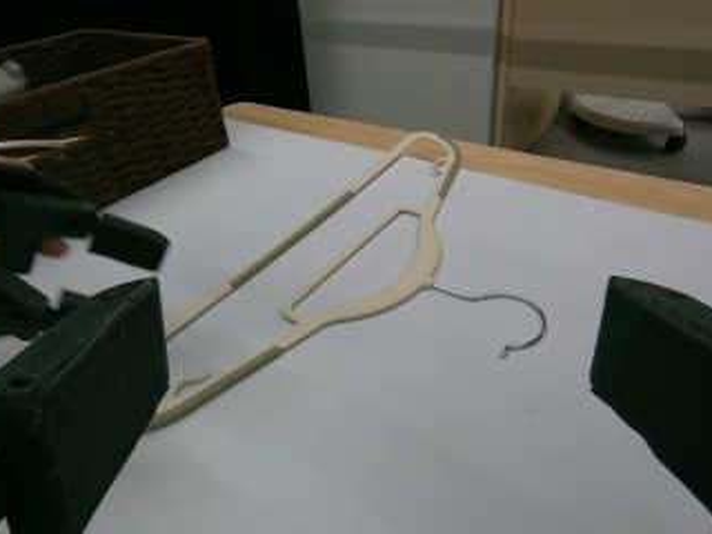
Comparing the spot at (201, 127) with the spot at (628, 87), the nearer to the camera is the spot at (201, 127).
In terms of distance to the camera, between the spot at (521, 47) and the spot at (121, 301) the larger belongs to the spot at (521, 47).
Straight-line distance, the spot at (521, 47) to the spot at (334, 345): 53.9 inches.
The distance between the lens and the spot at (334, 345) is 11.7 inches.
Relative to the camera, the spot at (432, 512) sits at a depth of 8.4 inches.
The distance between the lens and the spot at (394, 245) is 14.8 inches.
